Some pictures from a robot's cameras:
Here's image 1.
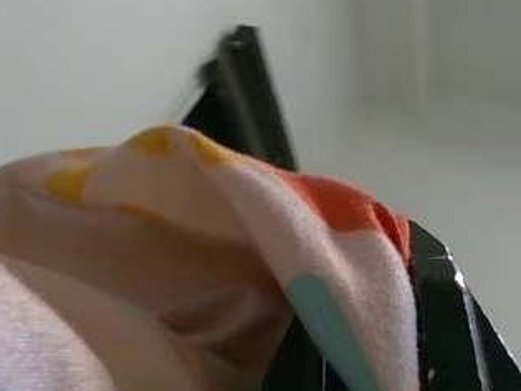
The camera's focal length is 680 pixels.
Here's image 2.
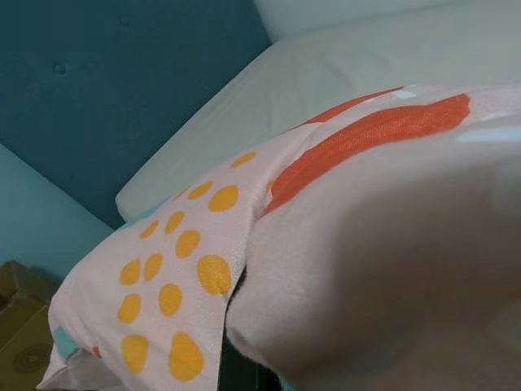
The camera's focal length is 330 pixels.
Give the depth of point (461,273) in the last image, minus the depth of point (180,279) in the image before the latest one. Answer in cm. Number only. -2.3
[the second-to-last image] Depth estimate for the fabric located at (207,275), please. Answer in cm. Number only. 9.6
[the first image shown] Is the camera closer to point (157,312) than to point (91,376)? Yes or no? No
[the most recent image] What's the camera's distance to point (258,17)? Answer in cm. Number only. 113.0
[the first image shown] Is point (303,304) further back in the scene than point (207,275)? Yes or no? No
